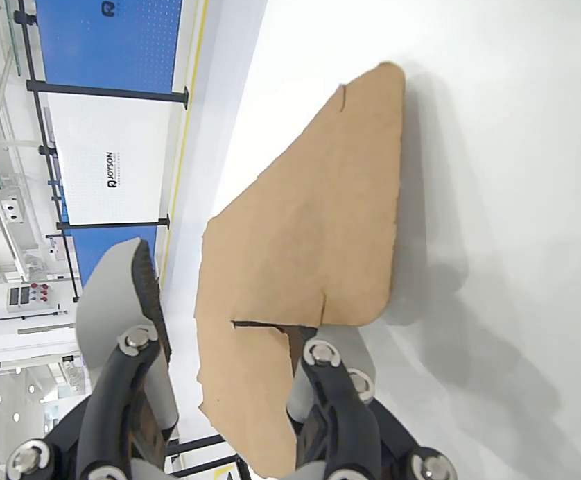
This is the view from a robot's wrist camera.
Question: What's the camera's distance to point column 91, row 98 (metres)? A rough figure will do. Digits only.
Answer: 2.19

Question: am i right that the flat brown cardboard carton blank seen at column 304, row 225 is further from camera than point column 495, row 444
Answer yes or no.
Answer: yes

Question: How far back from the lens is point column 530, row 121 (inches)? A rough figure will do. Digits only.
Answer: 3

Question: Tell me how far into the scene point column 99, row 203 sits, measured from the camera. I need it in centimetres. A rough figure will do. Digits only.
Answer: 280

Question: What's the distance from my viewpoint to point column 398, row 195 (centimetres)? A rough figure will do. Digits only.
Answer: 10

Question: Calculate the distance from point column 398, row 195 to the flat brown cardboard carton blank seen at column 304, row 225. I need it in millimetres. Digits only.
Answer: 42

